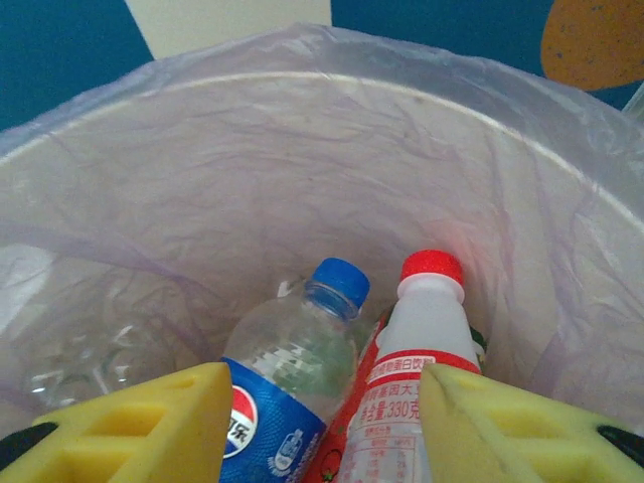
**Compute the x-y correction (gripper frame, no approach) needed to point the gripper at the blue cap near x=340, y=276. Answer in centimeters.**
It's 0.8 cm to the right and 3.1 cm down.

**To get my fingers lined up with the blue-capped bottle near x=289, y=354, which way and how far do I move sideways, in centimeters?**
Maybe 1.5 cm to the left.

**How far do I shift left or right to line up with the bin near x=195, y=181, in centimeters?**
Maybe 6.3 cm to the left.

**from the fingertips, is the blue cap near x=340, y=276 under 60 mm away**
No

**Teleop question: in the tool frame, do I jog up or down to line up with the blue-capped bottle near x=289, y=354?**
Move the gripper down.

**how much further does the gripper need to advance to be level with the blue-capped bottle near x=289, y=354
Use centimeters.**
5.7 cm in the pointing direction.

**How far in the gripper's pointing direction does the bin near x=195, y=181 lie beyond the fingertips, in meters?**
The bin near x=195, y=181 is 0.115 m ahead.

